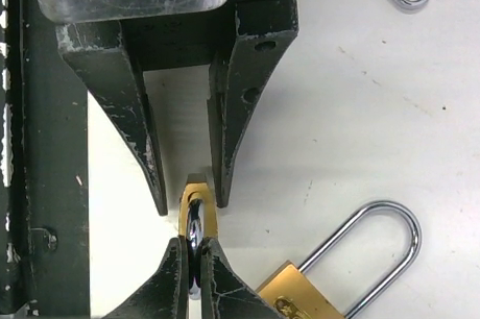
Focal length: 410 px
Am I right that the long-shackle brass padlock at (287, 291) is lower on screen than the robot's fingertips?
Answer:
yes
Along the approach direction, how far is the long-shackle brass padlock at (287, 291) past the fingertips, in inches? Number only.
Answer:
0.9
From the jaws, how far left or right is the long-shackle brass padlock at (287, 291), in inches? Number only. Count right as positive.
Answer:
+2.0
